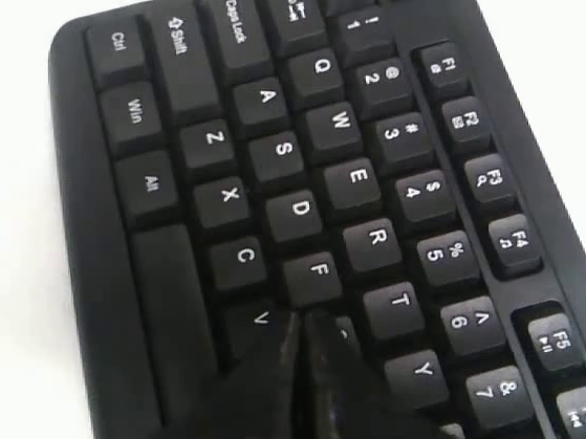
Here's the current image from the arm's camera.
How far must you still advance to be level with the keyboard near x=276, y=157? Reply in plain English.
For the fingertips to be even with the keyboard near x=276, y=157, the arm must advance 5.1cm.
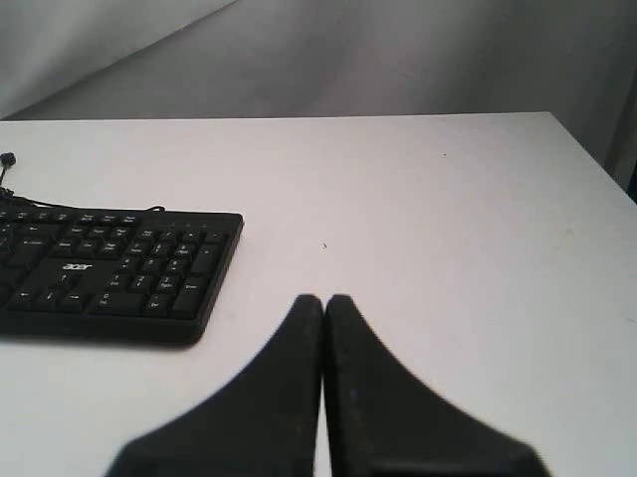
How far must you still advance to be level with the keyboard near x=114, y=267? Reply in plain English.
For the fingertips to be even with the keyboard near x=114, y=267, the arm must advance 24.3cm.
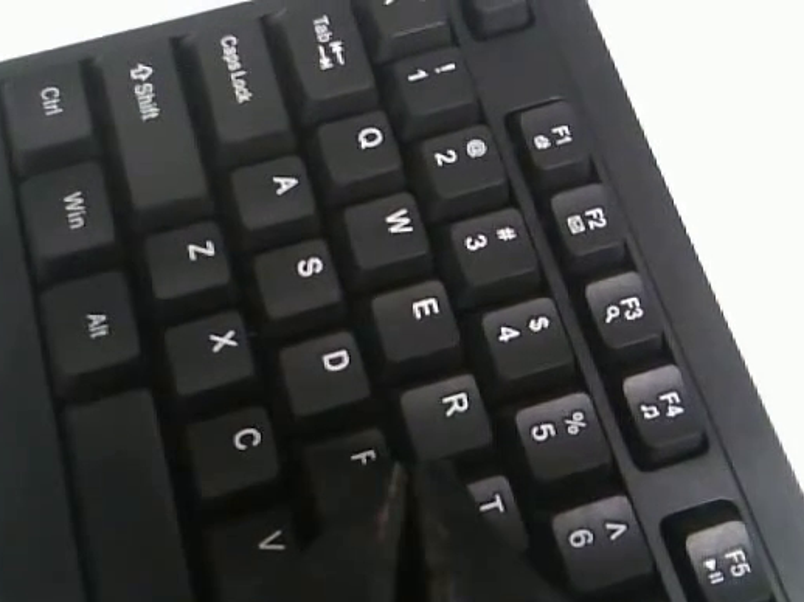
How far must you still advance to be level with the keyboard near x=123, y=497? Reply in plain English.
For the fingertips to be even with the keyboard near x=123, y=497, the arm must advance 1.7cm.
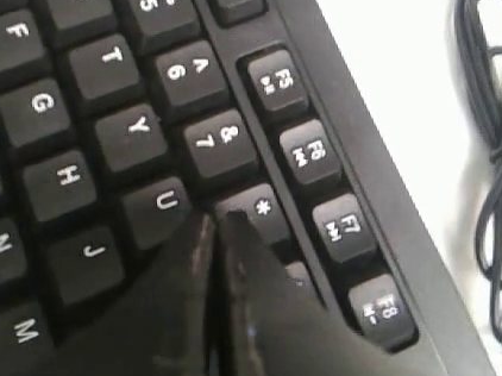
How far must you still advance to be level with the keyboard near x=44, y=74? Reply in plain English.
For the fingertips to be even with the keyboard near x=44, y=74, the arm must advance 3.8cm.
